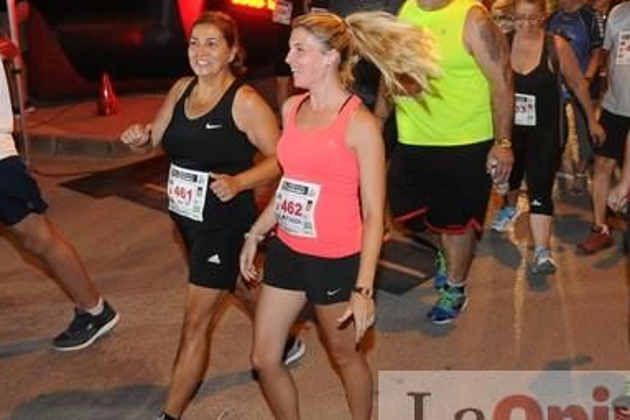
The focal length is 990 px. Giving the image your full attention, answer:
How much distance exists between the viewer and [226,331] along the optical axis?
5654 millimetres

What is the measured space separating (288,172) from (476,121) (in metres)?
1.86

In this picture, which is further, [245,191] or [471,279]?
[471,279]

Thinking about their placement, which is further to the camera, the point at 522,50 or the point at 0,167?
the point at 522,50

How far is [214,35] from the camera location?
4.11 m

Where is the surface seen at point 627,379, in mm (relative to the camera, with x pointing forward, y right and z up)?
(5019, 1600, -867)

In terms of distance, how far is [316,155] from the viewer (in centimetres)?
374

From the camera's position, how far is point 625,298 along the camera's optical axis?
602 centimetres

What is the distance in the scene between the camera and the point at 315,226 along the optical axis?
3.78 meters

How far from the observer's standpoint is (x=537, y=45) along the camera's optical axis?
20.4 ft

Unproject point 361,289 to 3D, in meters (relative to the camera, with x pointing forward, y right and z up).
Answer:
(3.72, 0.17, -0.30)

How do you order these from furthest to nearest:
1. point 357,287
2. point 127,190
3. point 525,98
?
point 127,190
point 525,98
point 357,287

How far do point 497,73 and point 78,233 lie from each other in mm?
3518

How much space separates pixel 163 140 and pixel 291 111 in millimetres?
704

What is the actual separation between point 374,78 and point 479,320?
206 centimetres

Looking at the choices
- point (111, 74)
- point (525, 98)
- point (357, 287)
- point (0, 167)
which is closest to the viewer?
point (357, 287)

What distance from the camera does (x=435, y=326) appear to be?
18.7 feet

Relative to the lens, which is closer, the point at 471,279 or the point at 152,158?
the point at 471,279

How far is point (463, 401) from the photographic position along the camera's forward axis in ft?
16.0

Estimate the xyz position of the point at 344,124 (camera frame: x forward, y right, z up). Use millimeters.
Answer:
(3712, 112, 320)

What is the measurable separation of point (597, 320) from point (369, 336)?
4.45ft

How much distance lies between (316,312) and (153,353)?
1.81 meters

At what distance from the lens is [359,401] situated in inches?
161
